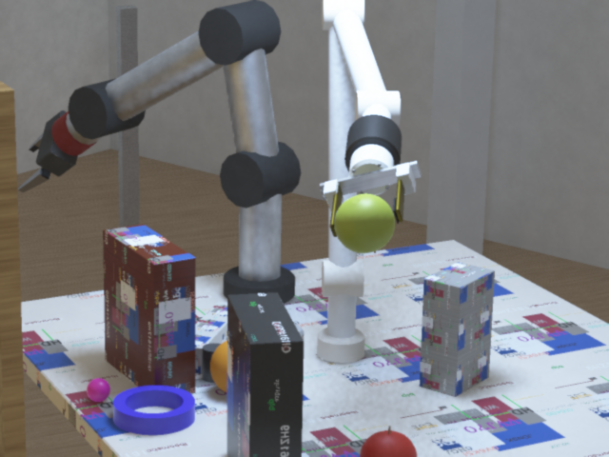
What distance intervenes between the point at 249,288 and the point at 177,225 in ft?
11.080

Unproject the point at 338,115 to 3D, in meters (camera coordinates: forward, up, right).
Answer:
(2.416, 0.158, 0.047)

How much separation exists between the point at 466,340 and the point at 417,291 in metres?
0.414

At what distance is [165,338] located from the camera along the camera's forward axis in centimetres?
228.2

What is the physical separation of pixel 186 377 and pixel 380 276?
577mm

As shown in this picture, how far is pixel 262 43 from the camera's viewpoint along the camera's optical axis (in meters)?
2.588

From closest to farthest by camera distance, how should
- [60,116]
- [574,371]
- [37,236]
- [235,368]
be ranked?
[235,368] → [574,371] → [60,116] → [37,236]

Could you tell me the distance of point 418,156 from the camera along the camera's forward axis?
6.010m

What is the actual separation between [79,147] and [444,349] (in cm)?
81.3

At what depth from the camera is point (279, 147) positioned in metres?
2.647

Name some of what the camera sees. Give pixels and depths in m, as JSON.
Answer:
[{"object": "box", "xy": [149, 307], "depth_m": 2.273}]

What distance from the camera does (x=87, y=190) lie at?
6.381m

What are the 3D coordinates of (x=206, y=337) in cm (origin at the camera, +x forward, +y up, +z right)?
(242.0, -15.3, -13.9)

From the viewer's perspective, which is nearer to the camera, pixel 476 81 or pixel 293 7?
pixel 476 81

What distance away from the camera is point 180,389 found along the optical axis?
7.479ft

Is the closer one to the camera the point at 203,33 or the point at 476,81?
the point at 203,33

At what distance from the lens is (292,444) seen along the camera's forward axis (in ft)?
6.505

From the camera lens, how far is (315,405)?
230.0 cm
